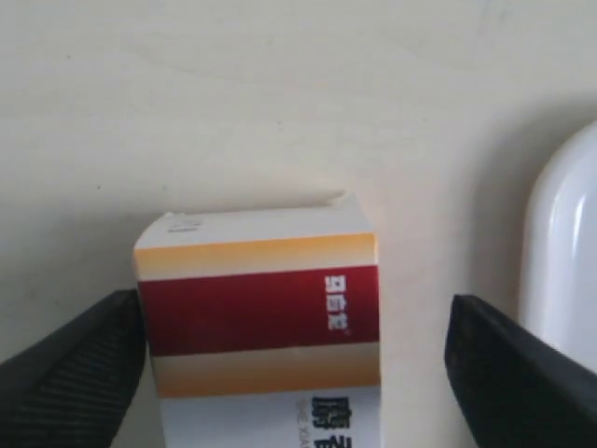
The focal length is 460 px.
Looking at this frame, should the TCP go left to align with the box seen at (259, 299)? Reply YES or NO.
YES
